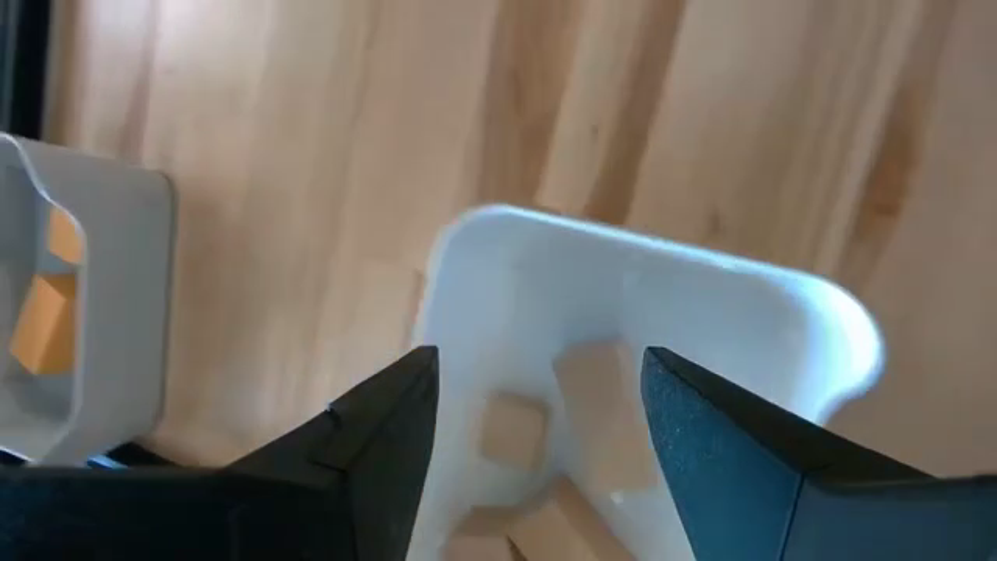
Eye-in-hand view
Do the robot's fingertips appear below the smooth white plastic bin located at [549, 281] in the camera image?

yes

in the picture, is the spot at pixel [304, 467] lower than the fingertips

yes

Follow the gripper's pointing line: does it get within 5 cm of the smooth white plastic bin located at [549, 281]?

yes

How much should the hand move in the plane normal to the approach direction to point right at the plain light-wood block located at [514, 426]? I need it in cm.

left by 0.4 cm and down by 10.2 cm

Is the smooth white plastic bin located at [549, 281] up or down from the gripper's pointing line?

down

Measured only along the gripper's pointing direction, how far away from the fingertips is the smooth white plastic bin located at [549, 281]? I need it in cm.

13.9 cm

